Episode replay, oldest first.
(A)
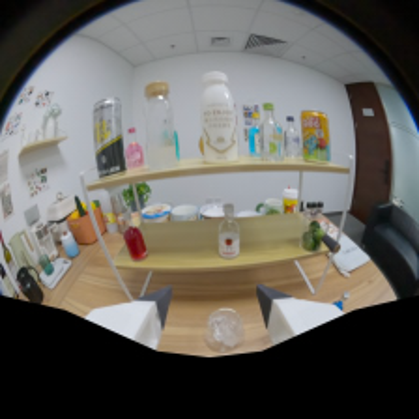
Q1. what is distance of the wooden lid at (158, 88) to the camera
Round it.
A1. 18 cm

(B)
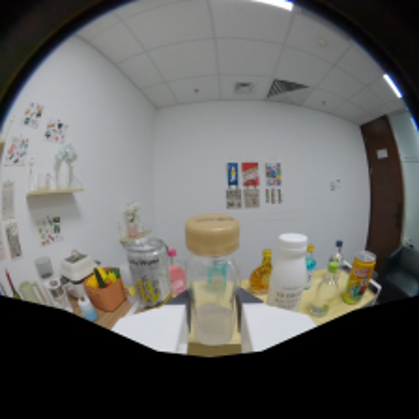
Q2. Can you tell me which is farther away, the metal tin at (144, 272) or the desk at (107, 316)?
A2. The desk

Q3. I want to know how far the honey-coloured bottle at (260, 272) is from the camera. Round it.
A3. 29 cm

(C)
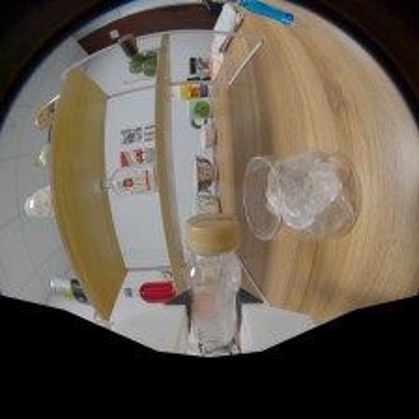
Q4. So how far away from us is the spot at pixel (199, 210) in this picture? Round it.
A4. 58 cm

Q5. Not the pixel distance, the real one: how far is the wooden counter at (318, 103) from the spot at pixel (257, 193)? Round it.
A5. 12 cm

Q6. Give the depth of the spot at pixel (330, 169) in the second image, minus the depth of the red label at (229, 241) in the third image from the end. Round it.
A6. 152 cm

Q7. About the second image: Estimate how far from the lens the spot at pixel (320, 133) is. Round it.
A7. 176 cm

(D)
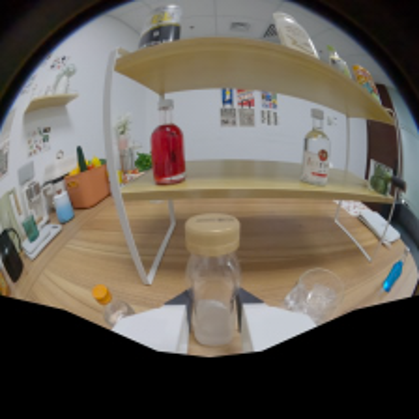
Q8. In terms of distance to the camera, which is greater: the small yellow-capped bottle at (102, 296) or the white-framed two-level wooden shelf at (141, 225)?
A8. The white-framed two-level wooden shelf

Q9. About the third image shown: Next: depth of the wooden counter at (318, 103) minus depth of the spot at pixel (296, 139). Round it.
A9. -5 cm

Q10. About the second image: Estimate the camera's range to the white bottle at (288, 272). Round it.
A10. 17 cm

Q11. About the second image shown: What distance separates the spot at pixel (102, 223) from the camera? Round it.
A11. 105 cm

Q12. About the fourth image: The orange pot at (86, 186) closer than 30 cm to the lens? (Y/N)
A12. N

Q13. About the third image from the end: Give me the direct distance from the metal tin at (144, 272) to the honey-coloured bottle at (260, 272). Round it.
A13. 22 cm

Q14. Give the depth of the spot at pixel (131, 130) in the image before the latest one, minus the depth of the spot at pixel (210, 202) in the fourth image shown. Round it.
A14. 116 cm

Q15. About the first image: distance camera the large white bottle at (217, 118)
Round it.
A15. 20 cm

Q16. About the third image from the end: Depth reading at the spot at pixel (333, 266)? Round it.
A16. 18 cm

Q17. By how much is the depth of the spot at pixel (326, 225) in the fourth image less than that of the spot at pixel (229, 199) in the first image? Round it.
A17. 181 cm

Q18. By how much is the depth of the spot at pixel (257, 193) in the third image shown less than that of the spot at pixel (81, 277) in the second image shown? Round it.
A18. 42 cm

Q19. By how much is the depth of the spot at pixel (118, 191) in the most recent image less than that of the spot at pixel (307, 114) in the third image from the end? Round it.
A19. 158 cm

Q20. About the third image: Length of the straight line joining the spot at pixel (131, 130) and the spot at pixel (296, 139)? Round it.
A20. 209 cm

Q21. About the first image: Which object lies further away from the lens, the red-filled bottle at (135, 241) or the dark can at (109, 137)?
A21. The red-filled bottle

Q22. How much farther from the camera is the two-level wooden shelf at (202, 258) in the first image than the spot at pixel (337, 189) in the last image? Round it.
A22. 14 cm

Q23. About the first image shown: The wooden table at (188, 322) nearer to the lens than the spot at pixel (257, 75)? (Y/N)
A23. Y

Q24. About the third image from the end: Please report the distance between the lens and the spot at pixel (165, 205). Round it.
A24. 208 cm

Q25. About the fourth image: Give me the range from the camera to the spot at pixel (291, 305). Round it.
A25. 14 cm

